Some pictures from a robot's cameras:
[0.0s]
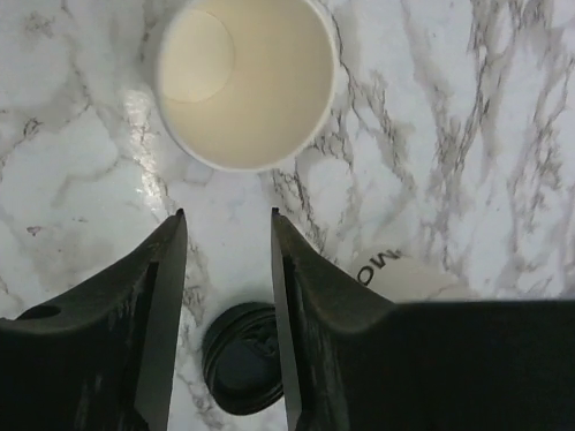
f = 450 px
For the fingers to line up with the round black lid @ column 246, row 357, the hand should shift 6 mm right.
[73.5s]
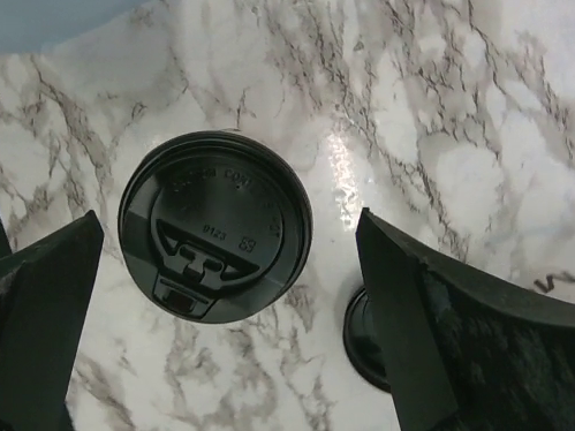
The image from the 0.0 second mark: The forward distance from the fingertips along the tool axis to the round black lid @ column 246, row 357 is 38 mm.
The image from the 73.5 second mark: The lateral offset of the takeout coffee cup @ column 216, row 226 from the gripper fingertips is 7 mm left.
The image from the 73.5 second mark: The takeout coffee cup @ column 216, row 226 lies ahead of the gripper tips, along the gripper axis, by 26 mm.
